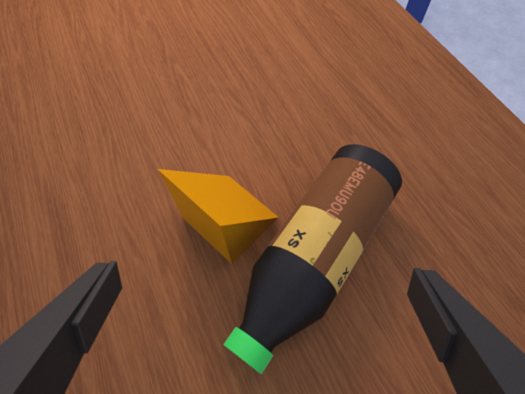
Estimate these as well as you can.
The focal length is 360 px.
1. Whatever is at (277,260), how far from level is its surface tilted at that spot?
About 28 deg.
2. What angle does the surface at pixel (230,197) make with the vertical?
About 36 deg.
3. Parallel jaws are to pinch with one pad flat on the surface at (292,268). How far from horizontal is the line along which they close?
About 85 deg.
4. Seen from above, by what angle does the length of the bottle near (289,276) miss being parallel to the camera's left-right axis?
About 55 deg.
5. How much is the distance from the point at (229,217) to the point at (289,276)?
About 5.6 cm.
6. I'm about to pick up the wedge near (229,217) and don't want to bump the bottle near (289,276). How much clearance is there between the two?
About 1.6 cm.
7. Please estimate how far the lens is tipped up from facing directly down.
About 28 deg.
